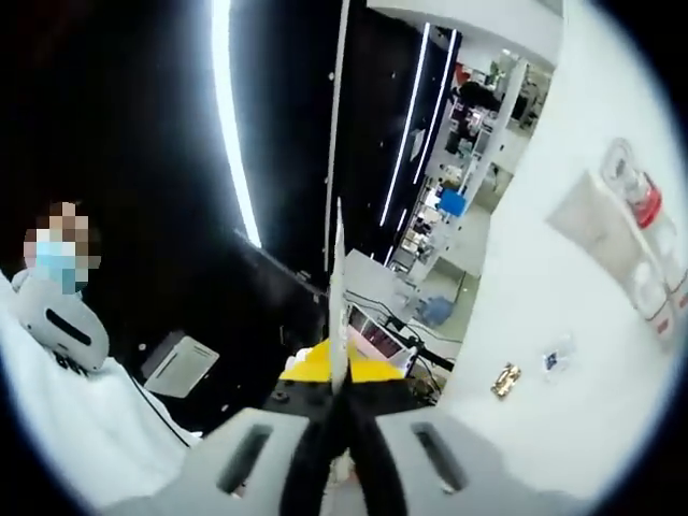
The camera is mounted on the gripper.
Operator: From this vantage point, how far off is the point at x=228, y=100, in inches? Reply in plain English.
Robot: The camera is separated from the point at x=228, y=100 by 47 in.
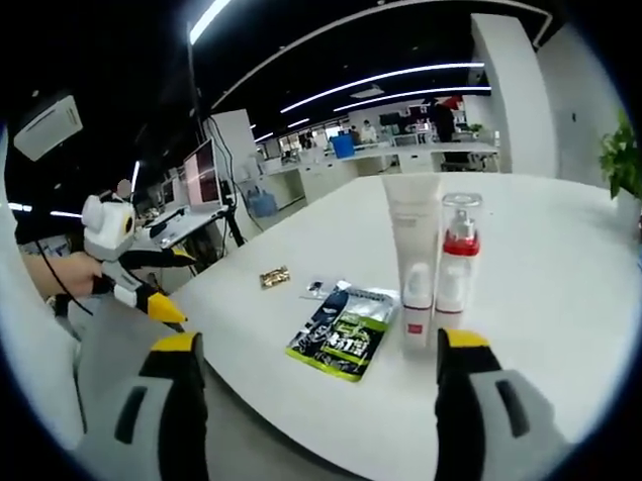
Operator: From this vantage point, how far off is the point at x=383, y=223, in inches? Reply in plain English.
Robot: The camera is separated from the point at x=383, y=223 by 22 in.
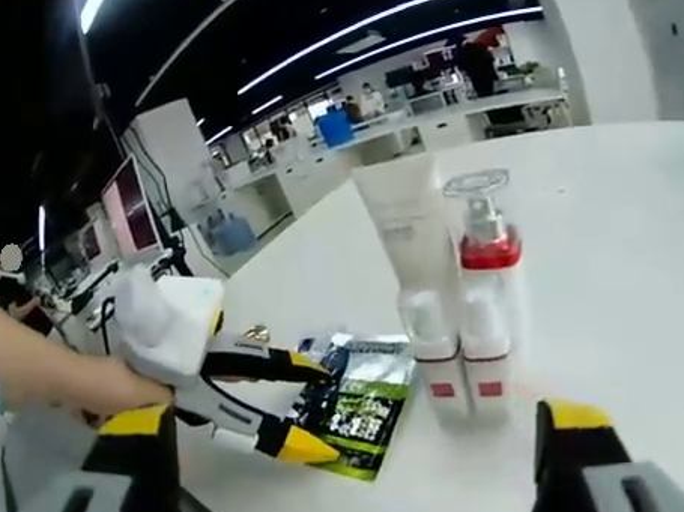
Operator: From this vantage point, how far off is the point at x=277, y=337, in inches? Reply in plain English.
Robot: The camera is separated from the point at x=277, y=337 by 17 in.
